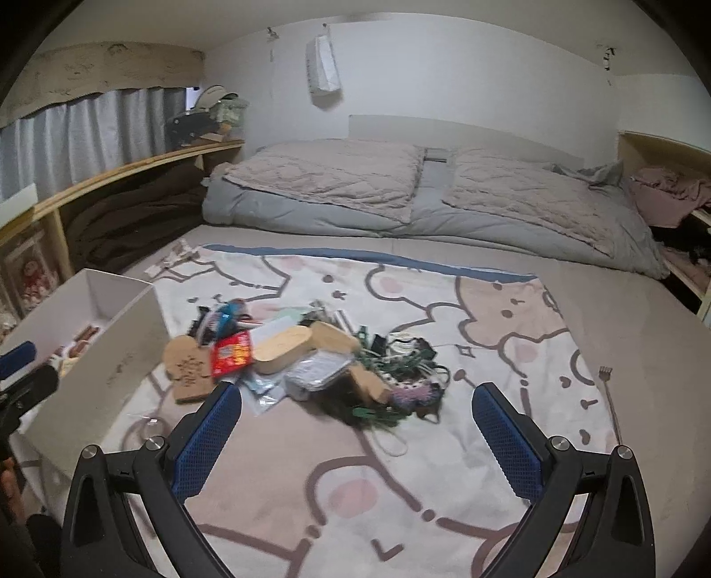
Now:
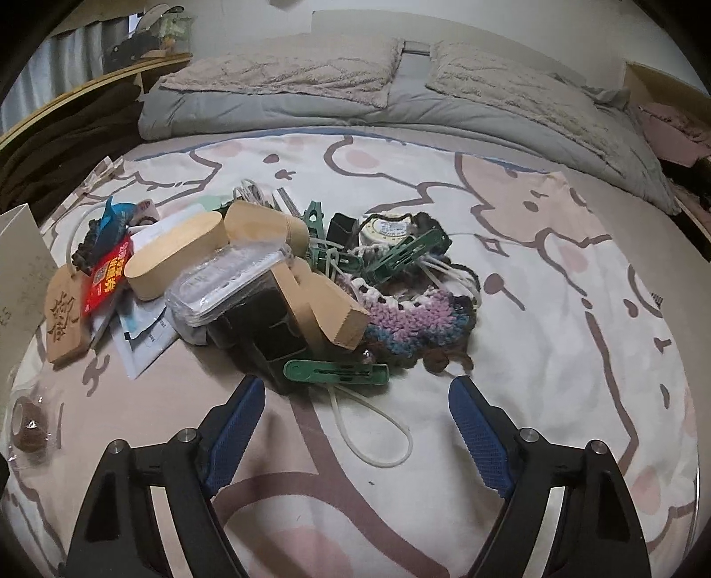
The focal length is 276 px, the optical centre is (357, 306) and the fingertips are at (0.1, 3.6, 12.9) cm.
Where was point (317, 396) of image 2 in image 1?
[364, 425]
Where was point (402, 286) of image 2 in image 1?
[408, 377]
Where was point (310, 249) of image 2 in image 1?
[362, 355]
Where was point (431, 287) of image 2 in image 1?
[422, 378]
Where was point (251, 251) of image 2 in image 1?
[333, 356]
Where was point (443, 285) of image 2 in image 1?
[429, 377]
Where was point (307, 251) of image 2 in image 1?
[361, 357]
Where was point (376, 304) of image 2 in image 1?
[394, 386]
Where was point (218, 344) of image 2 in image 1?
[317, 400]
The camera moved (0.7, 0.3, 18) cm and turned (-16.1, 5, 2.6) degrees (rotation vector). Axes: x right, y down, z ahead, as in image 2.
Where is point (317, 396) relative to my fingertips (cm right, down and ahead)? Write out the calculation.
In image 1: (364, 425)
Lens distortion: too large to triangulate
Depth ≈ 13.6 cm
Right of the camera ≈ -2.1 cm
Down from the camera ≈ 4.6 cm
From the fingertips = (right, down, depth) - fingertips = (-2.1, 4.6, 13.6) - (0.1, 3.6, 12.9) = (-2.2, 1.0, 0.7) cm
Between the fingers? maybe
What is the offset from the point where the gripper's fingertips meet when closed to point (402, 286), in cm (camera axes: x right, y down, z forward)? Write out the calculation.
In image 1: (408, 377)
Lens distortion: too large to triangulate
Depth ≈ 16.7 cm
Right of the camera = (x - centre x) * depth / focal length = (402 - 357) * 16.7 / 276 = 2.7 cm
Down from the camera = (y - centre y) * depth / focal length = (286 - 306) * 16.7 / 276 = -1.2 cm
From the fingertips = (right, down, depth) - fingertips = (2.7, -1.2, 16.7) - (0.1, 3.6, 12.9) = (2.6, -4.8, 3.8) cm
Between the fingers? no
